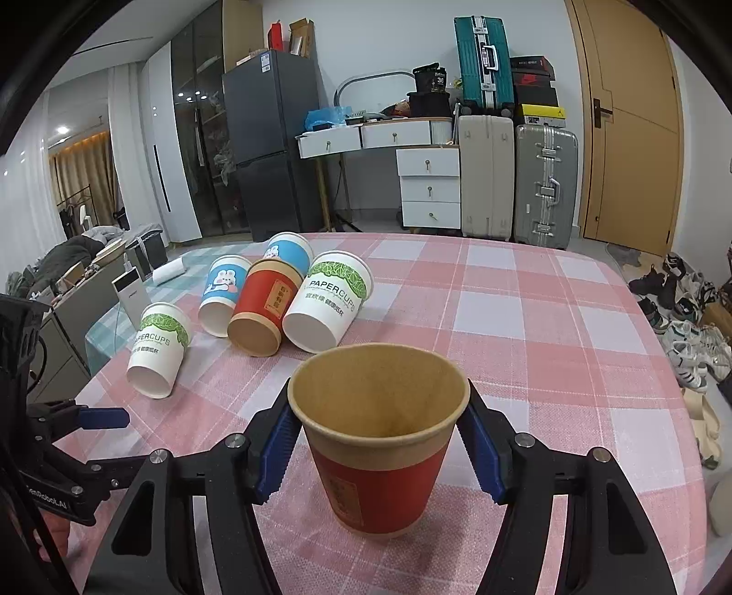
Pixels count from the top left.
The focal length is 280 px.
Work out how far the point at (330, 451) is from the camera's viewpoint. No need to be exact. 82 millimetres.
Depth to the point at (430, 474), please. No need to be exact. 93 millimetres.
what depth is the point at (399, 113) at
No need to be exact. 1397 millimetres.
Say which is nearer to the lens: the point at (433, 282) or the point at (367, 117). The point at (433, 282).
distance from camera to the point at (373, 389)? No need to be exact. 134 millimetres.
does the camera sit more than 1000 millimetres from the point at (313, 230) Yes.
